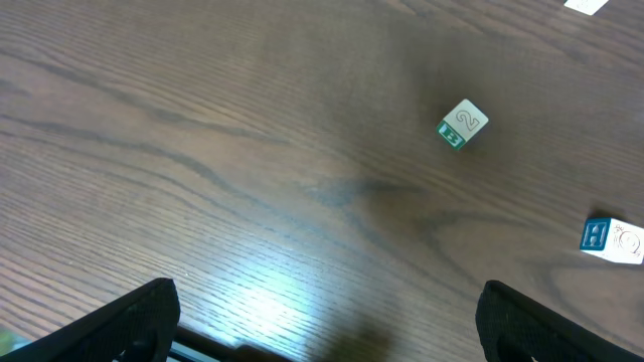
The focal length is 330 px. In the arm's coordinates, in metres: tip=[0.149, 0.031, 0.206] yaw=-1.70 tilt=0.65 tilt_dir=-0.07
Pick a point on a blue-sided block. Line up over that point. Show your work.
Blue-sided block: pixel (598, 225)
Spot straight below the gripper: (332, 261)
Gap right in the image ≈ 0.235 m
Gap up in the image ≈ 0.034 m
Image right, in the arm's axes = (cos(yaw), sin(yaw)) = (cos(-1.70), sin(-1.70)) = (-0.129, -0.992)
Image up, in the arm's axes = (-sin(yaw), cos(yaw)) = (0.992, -0.129)
Move = gap right × image right + gap up × image up = 0.235 × (-0.129, -0.992) + 0.034 × (0.992, -0.129) = (0.003, -0.238) m
Goal = tip + move = (0.149, 0.031) + (0.003, -0.238) = (0.152, -0.207) m
Length of the move = √(0.003² + (-0.238)²) = 0.238 m
Lined up already (within 0.02 m)? 0.238 ≥ 0.02, so no
